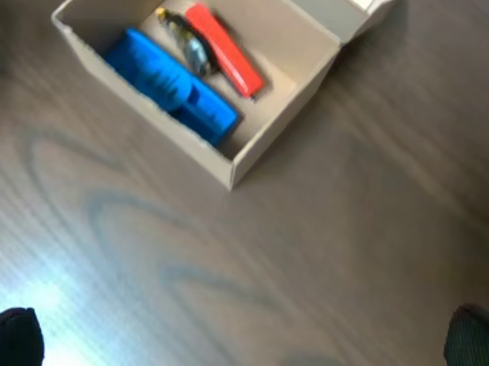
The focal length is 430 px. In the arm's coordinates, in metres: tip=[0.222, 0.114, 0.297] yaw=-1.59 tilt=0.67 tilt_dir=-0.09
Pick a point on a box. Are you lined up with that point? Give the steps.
Box: at (330, 4)
Where the gripper would land if lowered vertically: (222, 298)
Error right in the picture ≈ 0.103 m
Error up in the picture ≈ 0.289 m
Picture right, in the arm's axes = (cos(yaw), sin(yaw)) = (cos(-1.59), sin(-1.59)) = (-0.019, -1.000)
Picture up, in the arm's axes = (-sin(yaw), cos(yaw)) = (1.000, -0.019)
Move = error right × picture right + error up × picture up = 0.103 × (-0.019, -1.000) + 0.289 × (1.000, -0.019) = (0.287, -0.108) m
Target = tip + move = (0.222, 0.114) + (0.287, -0.108) = (0.509, 0.006) m
Distance to move = √(0.287² + (-0.108)²) = 0.307 m
Lined up (within 0.02 m)? 0.307 ≥ 0.02, so no
